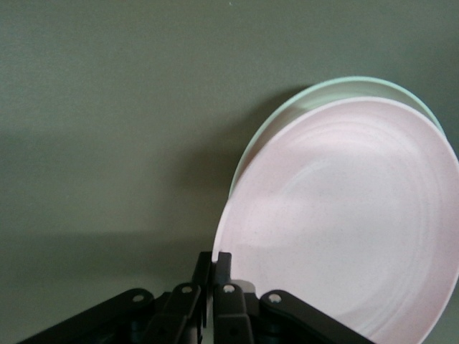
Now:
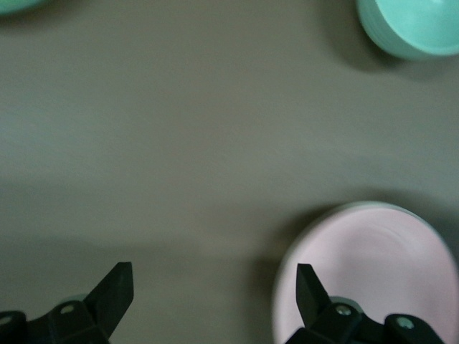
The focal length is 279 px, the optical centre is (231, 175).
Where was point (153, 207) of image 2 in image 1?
[34, 79]
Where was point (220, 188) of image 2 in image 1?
[139, 52]
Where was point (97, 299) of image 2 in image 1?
on the gripper
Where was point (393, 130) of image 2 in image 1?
out of view
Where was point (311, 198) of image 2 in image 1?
[274, 74]
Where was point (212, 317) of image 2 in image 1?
[140, 236]
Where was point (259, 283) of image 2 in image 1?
[203, 190]
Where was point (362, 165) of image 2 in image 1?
[346, 30]
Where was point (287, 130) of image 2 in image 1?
out of view
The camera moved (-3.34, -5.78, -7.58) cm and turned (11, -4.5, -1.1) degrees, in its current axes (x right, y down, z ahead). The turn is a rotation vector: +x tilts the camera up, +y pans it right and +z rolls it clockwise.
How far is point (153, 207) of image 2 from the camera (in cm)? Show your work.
Match in image 1: (34, 79)
Lens distortion: small
With the camera's turn undone = (34, 79) rotated by (-11, 4.5, 1.1) degrees = (74, 136)
Shift in x = 74 - 153 = -79 px
Pixels from centre = 74 - 231 = -157 px
Depth = (focal length * move right - pixels from centre * move ahead) / shift = (279 * (-3.34) - (-157) * (-7.58)) / (-79) = (-931.86 - 1190.06) / (-79) = -2121.92 / (-79) = 26.9 cm
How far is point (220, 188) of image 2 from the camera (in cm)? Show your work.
Match in image 1: (139, 52)
Lens distortion: small
With the camera's turn undone = (139, 52) rotated by (-11, 4.5, 1.1) degrees = (169, 112)
Shift in y = 112 - 188 = -76 px
Pixels from centre = 112 - 175 = -63 px
Depth = (focal length * move down - pixels from centre * move ahead) / shift = (279 * (-5.78) - (-63) * (-7.58)) / (-76) = (-1612.62 - 477.54) / (-76) = -2090.16 / (-76) = 27.5 cm
